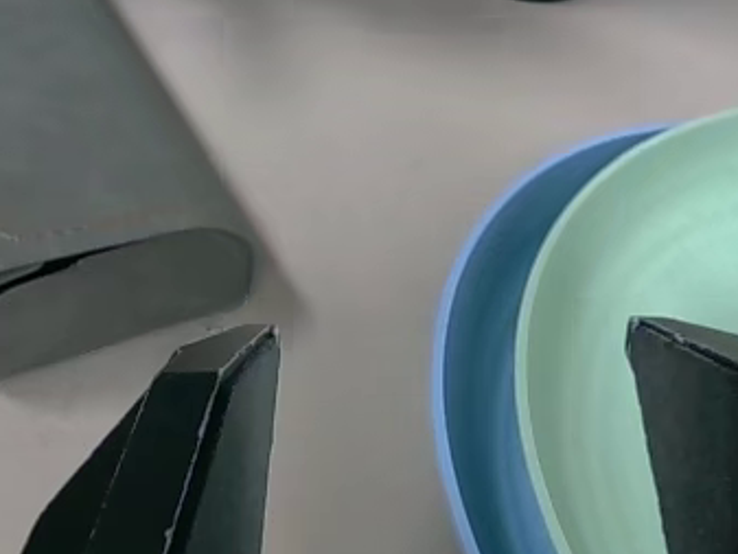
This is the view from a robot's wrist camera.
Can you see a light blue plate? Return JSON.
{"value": true}
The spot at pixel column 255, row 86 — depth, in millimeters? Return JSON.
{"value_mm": 249}
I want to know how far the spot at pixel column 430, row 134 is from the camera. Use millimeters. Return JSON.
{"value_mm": 248}
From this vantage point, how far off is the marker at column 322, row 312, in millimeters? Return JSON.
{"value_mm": null}
